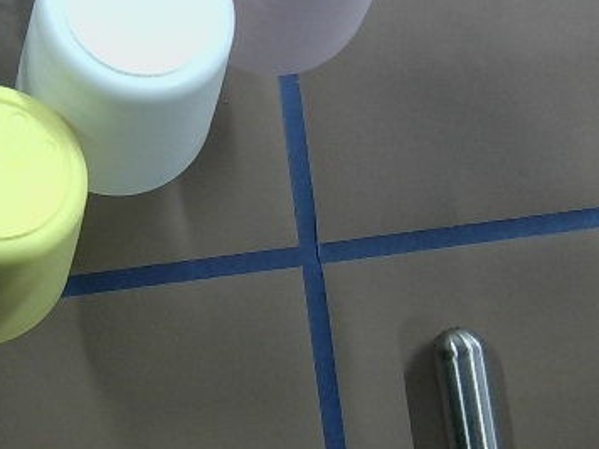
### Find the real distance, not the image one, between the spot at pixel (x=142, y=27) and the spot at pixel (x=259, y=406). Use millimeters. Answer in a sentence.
The distance from the spot at pixel (x=142, y=27) to the spot at pixel (x=259, y=406) is 211 millimeters.

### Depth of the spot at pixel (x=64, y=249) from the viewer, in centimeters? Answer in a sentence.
Relative to the camera, the spot at pixel (x=64, y=249) sits at a depth of 23.5 centimeters.

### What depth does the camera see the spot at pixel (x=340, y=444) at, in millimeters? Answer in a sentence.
In this image, the depth of the spot at pixel (x=340, y=444) is roughly 377 millimeters.

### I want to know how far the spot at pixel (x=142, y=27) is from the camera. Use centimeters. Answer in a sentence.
The distance from the camera to the spot at pixel (x=142, y=27) is 21.9 centimeters.

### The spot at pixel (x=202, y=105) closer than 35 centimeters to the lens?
yes

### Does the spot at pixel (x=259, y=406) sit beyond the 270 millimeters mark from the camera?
yes

